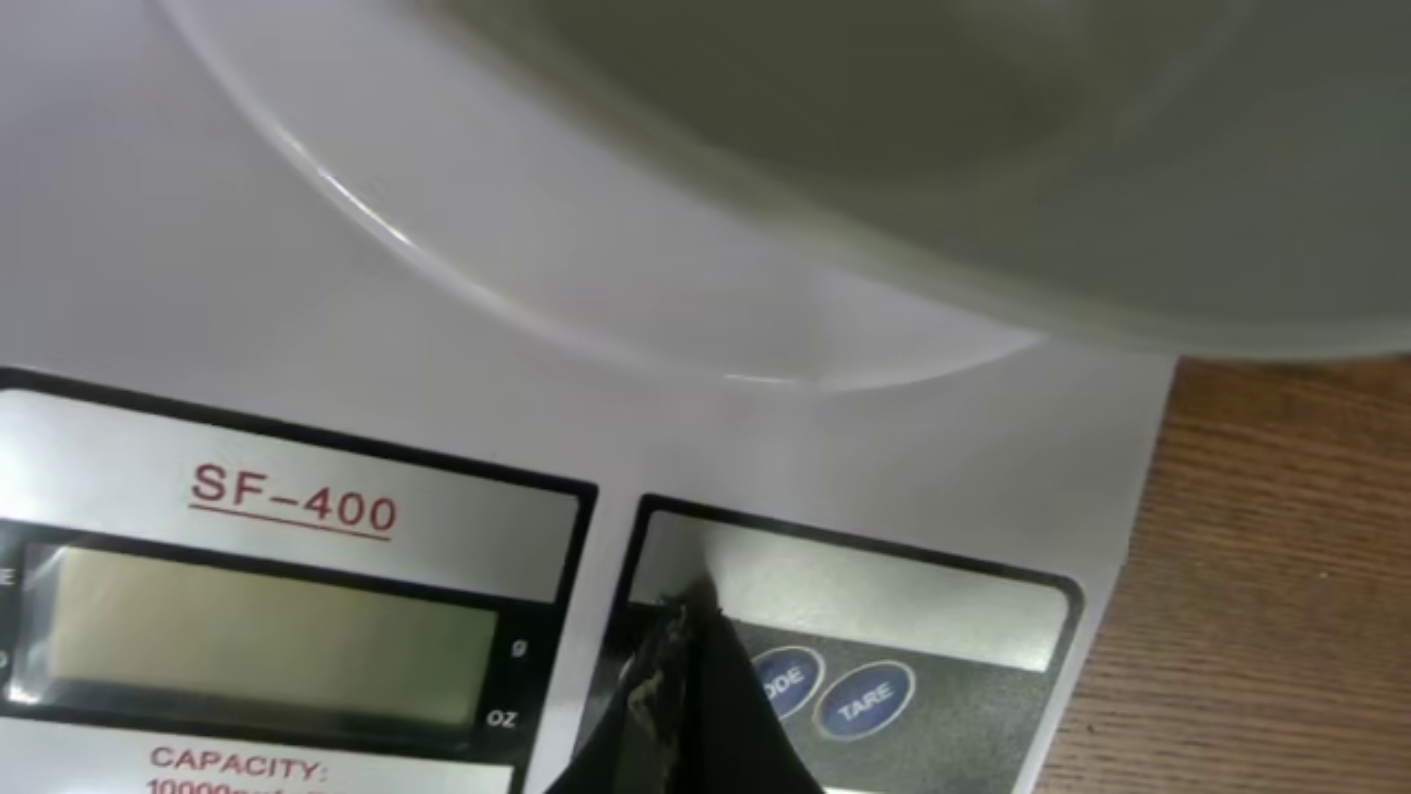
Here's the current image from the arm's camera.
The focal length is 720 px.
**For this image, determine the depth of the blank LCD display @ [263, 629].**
9 cm from the camera.

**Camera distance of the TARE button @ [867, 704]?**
Roughly 10 cm from the viewpoint.

